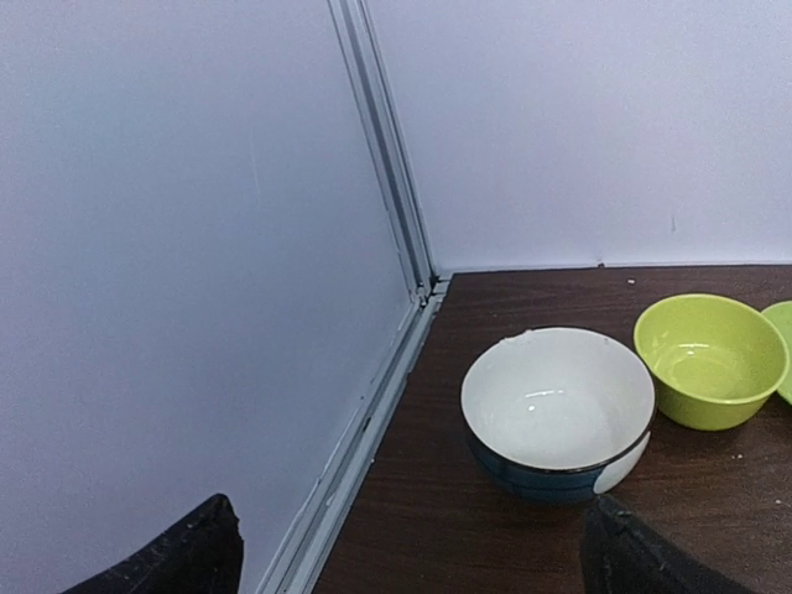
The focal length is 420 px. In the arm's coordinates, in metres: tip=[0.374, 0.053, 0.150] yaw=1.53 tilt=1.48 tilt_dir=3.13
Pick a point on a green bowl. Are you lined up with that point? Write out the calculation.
Green bowl: pixel (719, 359)
Going straight down, the gripper lands: below the picture
Error right in the picture ≈ 0.212 m
Error up in the picture ≈ 0.149 m
Picture right, in the arm's axes = (cos(yaw), sin(yaw)) = (cos(1.53), sin(1.53)) = (0.041, 0.999)
Picture up, in the arm's axes = (-sin(yaw), cos(yaw)) = (-0.999, 0.041)
Move = error right · picture right + error up · picture up = 0.212 · (0.041, 0.999) + 0.149 · (-0.999, 0.041) = (-0.140, 0.218) m
Target = tip + move = (0.374, 0.053) + (-0.140, 0.218) = (0.234, 0.271) m
Distance to move = √((-0.140)² + 0.218²) = 0.259 m
Lined up (within 0.02 m)? 0.259 ≥ 0.02, so no
